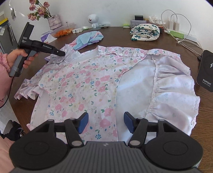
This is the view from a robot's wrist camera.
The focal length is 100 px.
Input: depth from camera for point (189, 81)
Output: 164 millimeters.
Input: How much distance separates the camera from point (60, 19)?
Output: 786 millimeters.
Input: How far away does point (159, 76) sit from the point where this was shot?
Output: 207 millimeters.
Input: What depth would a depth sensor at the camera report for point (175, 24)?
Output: 382 millimeters.
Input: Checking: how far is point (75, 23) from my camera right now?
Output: 767 millimeters.
